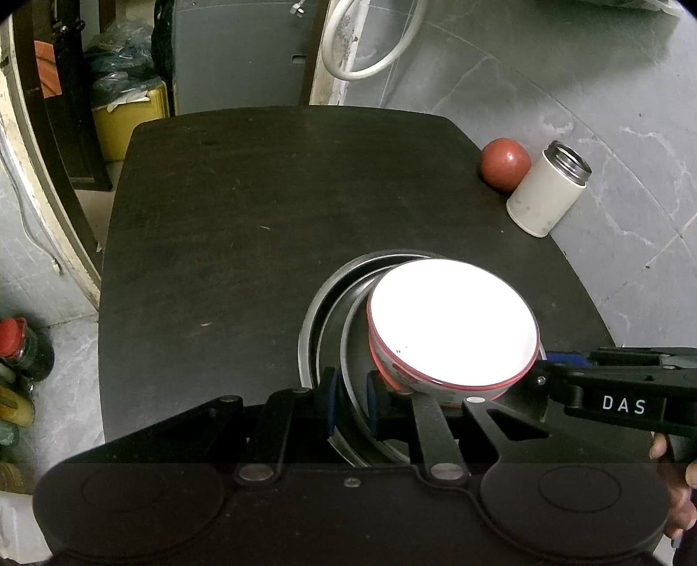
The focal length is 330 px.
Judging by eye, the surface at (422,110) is five hundred forty-three millimetres from the camera.
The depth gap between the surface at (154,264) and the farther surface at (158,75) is seven hundred ninety-three millimetres.
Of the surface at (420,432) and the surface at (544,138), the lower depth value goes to the surface at (420,432).
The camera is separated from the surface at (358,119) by three hundred ninety-six millimetres.
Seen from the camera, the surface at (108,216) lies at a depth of one thousand seventy-eight millimetres.
